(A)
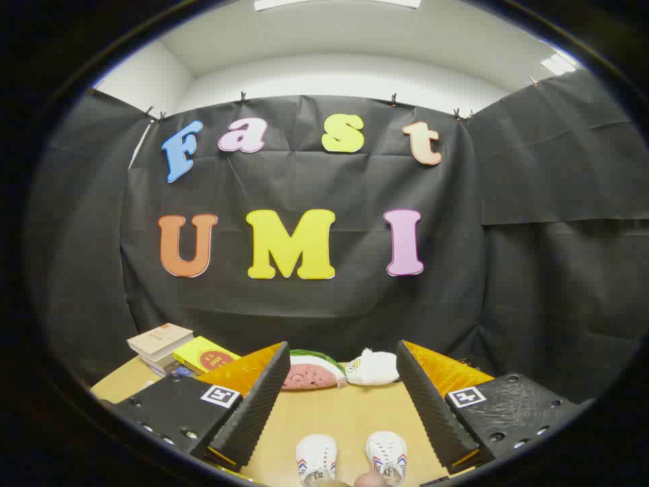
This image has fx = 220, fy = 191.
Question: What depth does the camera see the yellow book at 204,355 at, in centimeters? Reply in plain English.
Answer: That's 57cm.

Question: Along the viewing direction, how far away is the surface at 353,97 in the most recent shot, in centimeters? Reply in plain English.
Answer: The depth is 93cm.

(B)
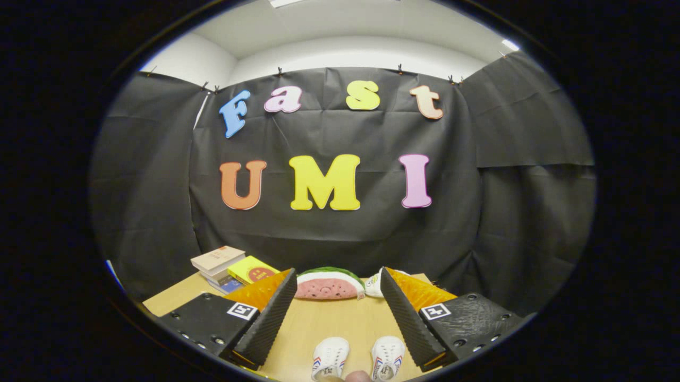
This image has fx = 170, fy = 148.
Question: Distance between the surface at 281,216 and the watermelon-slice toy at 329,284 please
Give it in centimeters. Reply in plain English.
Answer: It comes to 49cm.

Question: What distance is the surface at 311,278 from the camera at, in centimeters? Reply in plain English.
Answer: It's about 55cm away.

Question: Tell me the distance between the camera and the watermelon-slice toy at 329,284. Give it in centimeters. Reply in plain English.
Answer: I'd say 53cm.

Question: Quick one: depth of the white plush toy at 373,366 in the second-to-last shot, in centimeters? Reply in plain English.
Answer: Roughly 53cm.

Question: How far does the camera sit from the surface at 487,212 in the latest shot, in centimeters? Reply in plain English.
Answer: The depth is 70cm.

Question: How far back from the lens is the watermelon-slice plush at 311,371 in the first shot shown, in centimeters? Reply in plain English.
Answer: It's roughly 53cm from the lens.

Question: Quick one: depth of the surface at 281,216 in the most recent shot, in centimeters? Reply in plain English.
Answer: Roughly 86cm.

